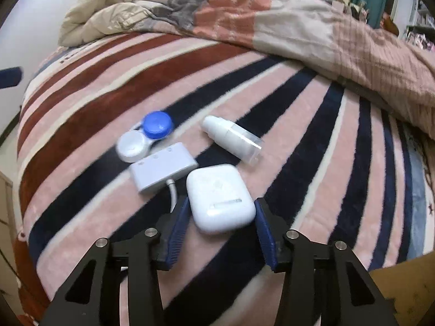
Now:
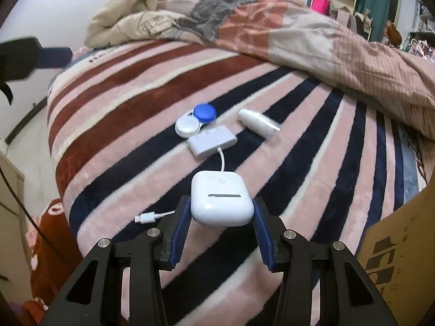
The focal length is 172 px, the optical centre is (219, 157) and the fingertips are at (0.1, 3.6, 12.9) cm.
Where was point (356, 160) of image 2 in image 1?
[364, 181]
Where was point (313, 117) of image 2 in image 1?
[309, 121]
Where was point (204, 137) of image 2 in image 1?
[150, 163]
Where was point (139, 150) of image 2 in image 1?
[79, 180]
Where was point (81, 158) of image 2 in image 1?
[31, 188]
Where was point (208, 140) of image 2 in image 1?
[155, 167]
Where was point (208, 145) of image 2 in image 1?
[155, 176]
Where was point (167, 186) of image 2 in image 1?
[107, 232]
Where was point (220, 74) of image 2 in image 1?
[190, 67]
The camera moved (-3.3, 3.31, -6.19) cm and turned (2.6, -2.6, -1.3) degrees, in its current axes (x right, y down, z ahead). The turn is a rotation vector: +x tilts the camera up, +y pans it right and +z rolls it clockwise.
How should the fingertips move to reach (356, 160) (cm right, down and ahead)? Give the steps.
In image 1: (364, 181)
Lens distortion: too large to triangulate
Estimated depth ≈ 19.8 cm
Right of the camera ≈ 20.8 cm
Down from the camera ≈ 0.5 cm
From the fingertips = (right, down, depth) - fingertips = (20.8, 0.5, 19.8) - (0.1, 3.6, 12.9) = (20.7, -3.1, 6.9) cm
Between the fingers? no
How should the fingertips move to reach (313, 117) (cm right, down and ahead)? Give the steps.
In image 1: (309, 121)
Lens distortion: too large to triangulate
Estimated depth ≈ 24.8 cm
Right of the camera ≈ 15.5 cm
Down from the camera ≈ -6.7 cm
From the fingertips = (right, down, depth) - fingertips = (15.5, -6.7, 24.8) - (0.1, 3.6, 12.9) = (15.4, -10.3, 11.9) cm
Between the fingers? no
